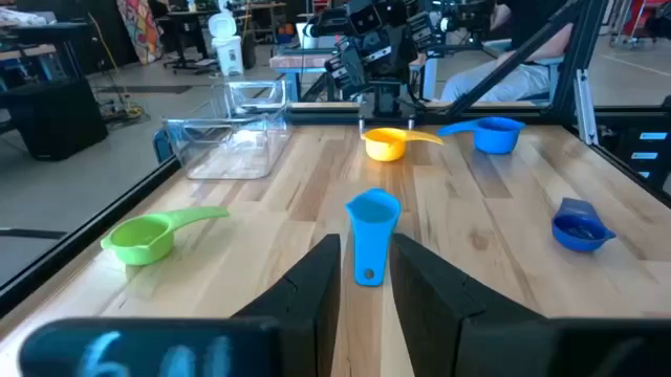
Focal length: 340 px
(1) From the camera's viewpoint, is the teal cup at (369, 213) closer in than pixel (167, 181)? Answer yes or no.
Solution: Yes
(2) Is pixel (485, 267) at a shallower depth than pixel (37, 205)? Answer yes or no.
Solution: Yes
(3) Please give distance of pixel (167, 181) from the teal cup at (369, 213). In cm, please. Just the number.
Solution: 35.9
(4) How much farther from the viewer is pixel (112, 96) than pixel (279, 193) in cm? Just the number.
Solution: 386.9
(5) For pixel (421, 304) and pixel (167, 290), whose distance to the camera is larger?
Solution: pixel (167, 290)
